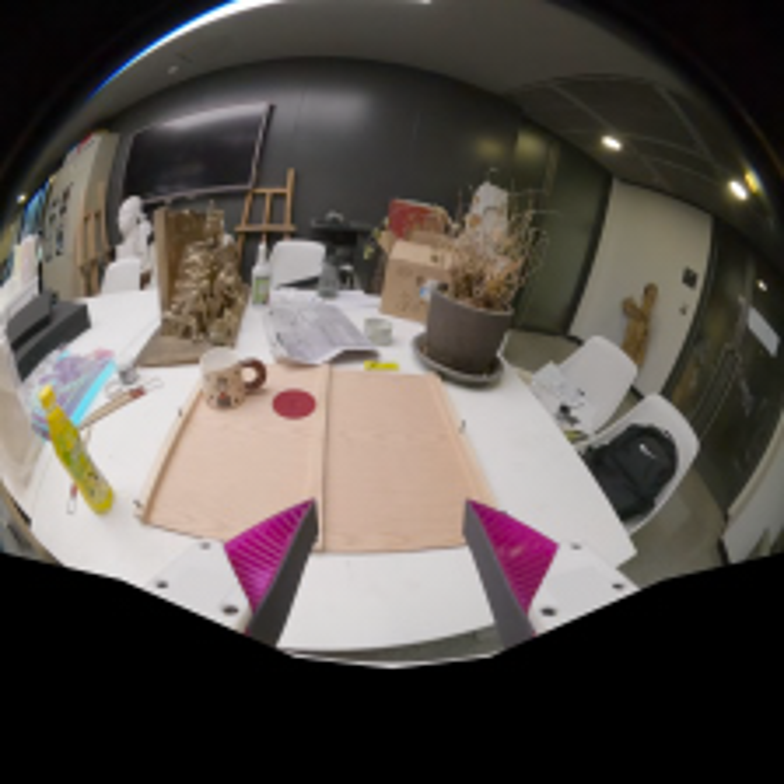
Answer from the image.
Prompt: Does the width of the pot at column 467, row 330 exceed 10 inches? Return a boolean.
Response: False

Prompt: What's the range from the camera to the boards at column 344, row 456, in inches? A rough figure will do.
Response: ~20 inches

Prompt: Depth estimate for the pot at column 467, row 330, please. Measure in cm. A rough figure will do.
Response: ~73 centimetres

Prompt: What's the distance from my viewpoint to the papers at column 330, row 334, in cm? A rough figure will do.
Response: ~86 centimetres

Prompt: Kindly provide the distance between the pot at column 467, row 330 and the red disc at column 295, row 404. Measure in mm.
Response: ~435 millimetres

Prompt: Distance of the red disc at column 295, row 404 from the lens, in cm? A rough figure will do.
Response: ~60 centimetres

